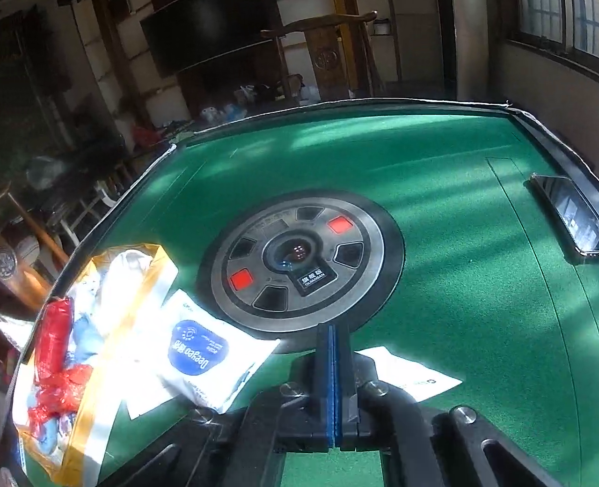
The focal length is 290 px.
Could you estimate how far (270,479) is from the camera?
0.046 m

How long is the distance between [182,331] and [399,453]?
0.751 ft

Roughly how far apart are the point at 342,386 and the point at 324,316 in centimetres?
15.8

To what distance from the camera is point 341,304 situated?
24.1 centimetres

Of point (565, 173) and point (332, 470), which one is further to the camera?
point (565, 173)

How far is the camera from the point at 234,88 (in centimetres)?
219.6

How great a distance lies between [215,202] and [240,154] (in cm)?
16.1

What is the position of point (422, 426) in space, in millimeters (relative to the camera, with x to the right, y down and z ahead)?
(30, 46, 57)

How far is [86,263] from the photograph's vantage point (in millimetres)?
403

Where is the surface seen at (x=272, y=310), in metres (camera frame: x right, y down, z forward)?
(-0.025, 0.060, 0.253)

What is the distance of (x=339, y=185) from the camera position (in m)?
0.373

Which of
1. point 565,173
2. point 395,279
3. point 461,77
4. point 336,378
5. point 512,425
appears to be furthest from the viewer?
point 461,77

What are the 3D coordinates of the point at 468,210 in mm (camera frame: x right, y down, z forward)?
(189, -40, 284)

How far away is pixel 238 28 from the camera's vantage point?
1.749 meters

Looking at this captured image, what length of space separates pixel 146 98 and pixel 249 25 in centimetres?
132.2

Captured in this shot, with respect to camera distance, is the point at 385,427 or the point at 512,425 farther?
the point at 512,425

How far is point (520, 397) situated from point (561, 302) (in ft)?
0.336

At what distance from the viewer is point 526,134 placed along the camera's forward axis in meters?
0.384

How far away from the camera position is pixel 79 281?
329 mm

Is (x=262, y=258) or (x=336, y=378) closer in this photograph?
(x=336, y=378)

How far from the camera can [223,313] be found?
0.264 metres

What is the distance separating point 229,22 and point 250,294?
2.349 metres

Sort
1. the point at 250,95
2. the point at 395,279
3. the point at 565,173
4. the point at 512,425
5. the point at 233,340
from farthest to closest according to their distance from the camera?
the point at 250,95 → the point at 565,173 → the point at 395,279 → the point at 233,340 → the point at 512,425
